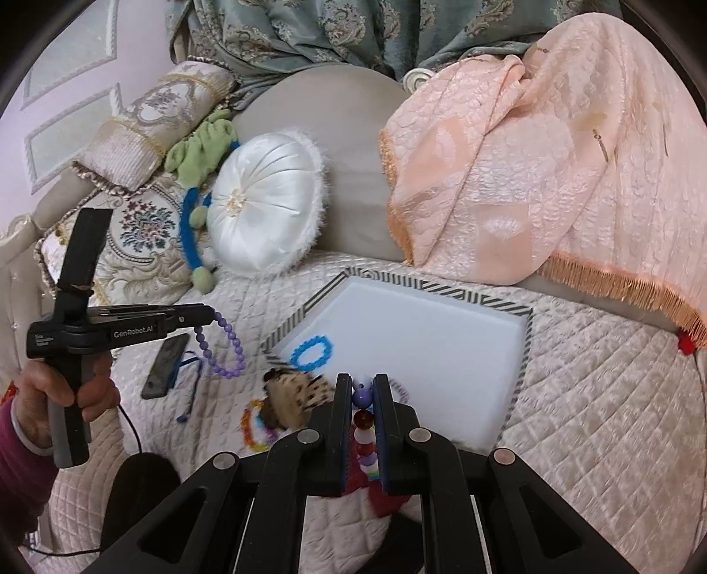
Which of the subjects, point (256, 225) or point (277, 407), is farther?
point (256, 225)

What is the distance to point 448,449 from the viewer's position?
0.215ft

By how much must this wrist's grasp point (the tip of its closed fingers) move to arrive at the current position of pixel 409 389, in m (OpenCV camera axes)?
(0.064, 0.056, 0.187)

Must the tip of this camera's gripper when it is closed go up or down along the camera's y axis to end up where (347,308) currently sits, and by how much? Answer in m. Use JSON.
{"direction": "up", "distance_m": 0.044}

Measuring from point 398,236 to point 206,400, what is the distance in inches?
17.86

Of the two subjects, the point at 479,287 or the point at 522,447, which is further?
the point at 479,287

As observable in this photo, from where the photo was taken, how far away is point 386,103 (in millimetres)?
449

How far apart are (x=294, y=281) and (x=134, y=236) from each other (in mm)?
521

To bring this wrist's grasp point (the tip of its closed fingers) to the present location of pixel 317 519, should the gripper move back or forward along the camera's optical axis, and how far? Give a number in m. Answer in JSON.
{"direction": "forward", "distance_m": 0.081}

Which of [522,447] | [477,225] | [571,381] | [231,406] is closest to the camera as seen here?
[522,447]

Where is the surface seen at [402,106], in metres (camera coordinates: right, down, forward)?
(0.094, -0.417, 0.427)

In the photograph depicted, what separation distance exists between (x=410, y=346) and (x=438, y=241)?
236 mm

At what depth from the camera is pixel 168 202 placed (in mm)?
649

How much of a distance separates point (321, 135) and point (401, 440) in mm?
659

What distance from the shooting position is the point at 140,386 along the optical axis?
0.406 metres

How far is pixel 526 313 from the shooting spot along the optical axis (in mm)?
339

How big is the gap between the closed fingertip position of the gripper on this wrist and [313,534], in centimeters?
19.3

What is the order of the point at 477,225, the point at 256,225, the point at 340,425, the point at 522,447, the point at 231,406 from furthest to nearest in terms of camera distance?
1. the point at 256,225
2. the point at 477,225
3. the point at 231,406
4. the point at 522,447
5. the point at 340,425

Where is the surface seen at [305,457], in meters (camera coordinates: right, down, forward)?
(-0.014, 0.041, 0.068)

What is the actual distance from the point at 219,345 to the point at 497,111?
65.1 centimetres

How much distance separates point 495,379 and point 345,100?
0.625 m

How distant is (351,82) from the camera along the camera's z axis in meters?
0.462

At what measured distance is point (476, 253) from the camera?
43.9 centimetres

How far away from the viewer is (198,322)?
0.225m

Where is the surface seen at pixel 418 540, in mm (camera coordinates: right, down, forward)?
(51, 184, 160)

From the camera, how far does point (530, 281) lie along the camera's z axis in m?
0.406

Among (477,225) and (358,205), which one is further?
(358,205)
